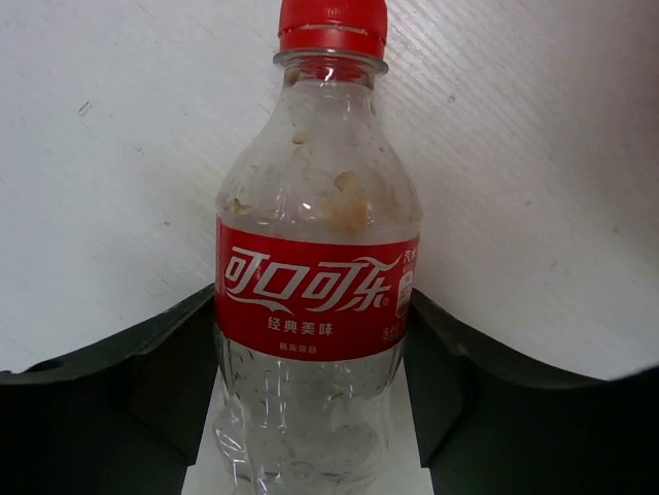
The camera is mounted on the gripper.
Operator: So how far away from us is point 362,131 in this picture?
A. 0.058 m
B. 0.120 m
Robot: B
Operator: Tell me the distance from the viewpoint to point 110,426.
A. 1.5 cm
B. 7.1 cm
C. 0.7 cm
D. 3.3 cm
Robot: B
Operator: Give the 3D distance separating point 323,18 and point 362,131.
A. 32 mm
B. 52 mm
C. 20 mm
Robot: A
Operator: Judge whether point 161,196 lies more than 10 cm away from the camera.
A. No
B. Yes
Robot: B
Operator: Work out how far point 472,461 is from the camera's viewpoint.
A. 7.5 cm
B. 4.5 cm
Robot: A
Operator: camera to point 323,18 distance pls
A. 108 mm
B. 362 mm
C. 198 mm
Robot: A
